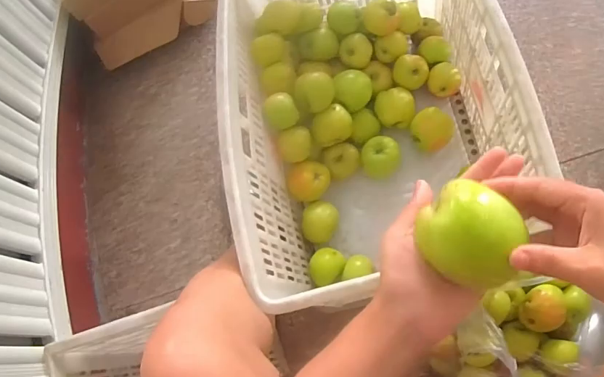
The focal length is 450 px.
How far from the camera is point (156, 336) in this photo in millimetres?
326

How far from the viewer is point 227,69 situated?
0.590 m

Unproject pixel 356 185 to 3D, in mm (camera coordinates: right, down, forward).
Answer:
(95, -5, 774)

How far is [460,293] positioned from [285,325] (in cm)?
51.9

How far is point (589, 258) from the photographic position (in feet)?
0.725

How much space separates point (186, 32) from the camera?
989 millimetres

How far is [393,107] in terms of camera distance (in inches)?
29.07

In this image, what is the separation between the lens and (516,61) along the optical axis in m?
0.478

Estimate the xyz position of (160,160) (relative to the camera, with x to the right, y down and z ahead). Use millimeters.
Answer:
(-307, -62, 919)

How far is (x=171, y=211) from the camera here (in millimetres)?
881

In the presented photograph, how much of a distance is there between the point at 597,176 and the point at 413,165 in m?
0.334

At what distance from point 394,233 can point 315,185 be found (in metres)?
0.430

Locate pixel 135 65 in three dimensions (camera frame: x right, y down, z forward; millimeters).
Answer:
(-420, -293, 1005)

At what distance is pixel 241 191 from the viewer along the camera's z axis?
21.04 inches

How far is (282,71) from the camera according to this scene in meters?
0.714
